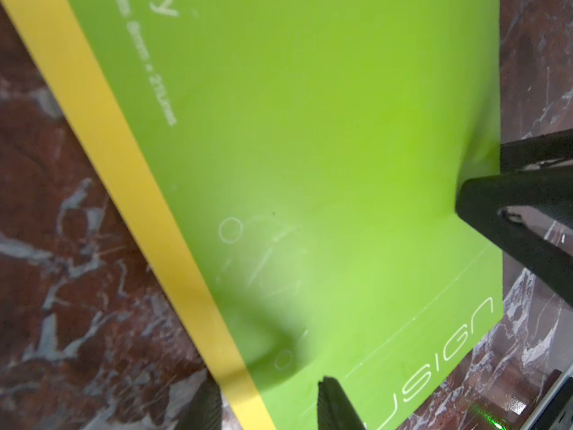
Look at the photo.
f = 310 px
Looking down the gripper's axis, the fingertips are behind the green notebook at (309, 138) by 2.4 cm.
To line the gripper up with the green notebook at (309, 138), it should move 1.1 cm to the right and 6.9 cm up.
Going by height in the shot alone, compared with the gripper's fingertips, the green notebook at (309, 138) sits higher.
